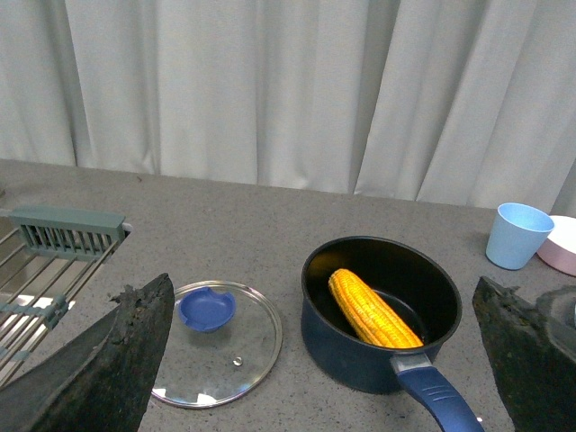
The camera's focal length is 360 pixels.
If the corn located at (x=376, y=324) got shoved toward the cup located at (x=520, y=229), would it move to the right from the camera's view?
yes
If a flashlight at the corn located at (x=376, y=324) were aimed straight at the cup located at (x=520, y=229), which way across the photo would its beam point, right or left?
right
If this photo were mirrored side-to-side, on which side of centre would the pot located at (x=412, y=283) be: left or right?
left
